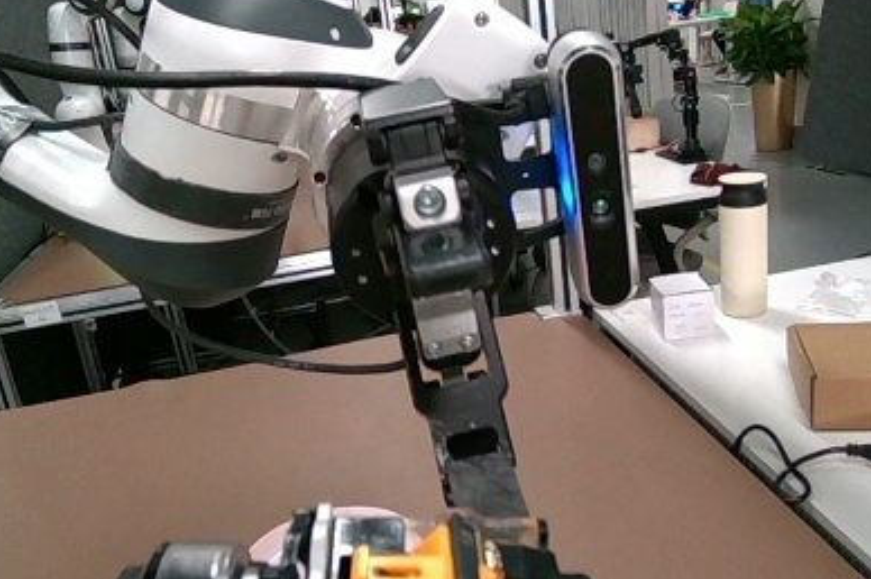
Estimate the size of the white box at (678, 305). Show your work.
Real size: about 8.5 cm
Endpoints: (654, 309), (712, 301)
Size in pixels = sqrt((712 - 654)^2 + (309 - 301)^2) = 59 px
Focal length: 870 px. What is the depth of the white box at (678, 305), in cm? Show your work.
Depth = focal length * real size / size in pixels = 870 * 8.5 / 59 = 125.3 cm
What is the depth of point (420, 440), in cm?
106.6
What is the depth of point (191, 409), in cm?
124.2
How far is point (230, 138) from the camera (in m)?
0.382
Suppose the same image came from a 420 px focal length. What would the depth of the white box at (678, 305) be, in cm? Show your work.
Depth = focal length * real size / size in pixels = 420 * 8.5 / 59 = 60.5 cm
